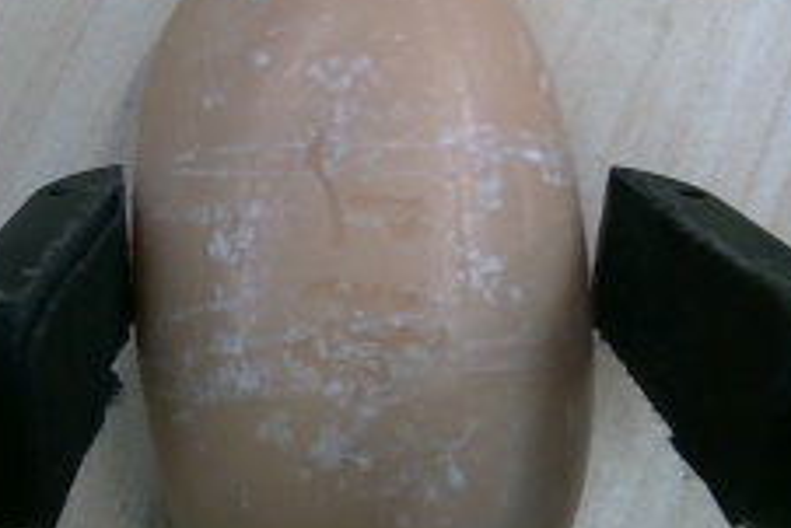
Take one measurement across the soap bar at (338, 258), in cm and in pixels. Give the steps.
Physical span ≈ 5.0 cm
Endpoints: (134, 258), (586, 258)
Span in pixels = 586 - 134 = 452 px
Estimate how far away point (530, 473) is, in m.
0.076
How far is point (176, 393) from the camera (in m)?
0.080
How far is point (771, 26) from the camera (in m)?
0.119
